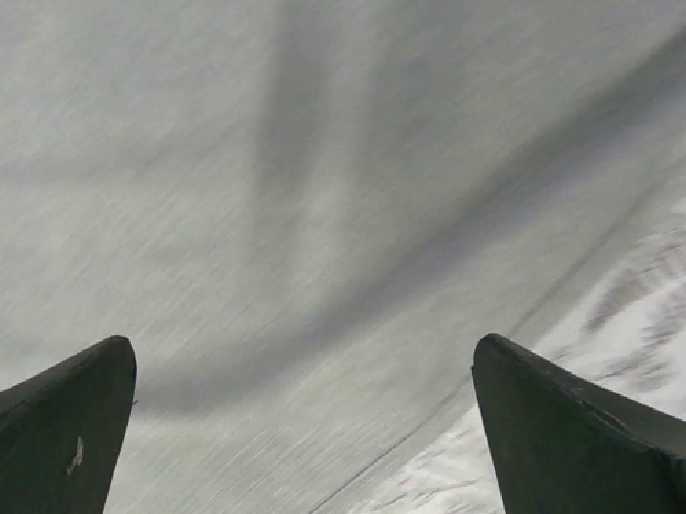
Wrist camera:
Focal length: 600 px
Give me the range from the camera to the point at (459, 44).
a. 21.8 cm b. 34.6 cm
a

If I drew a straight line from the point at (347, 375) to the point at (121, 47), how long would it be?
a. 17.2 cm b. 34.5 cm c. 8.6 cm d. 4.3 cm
a

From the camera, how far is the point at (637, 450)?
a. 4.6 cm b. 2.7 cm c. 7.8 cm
c

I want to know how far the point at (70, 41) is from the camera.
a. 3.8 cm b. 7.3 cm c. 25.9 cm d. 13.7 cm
c

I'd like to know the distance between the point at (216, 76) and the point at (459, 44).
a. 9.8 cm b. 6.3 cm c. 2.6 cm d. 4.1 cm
a

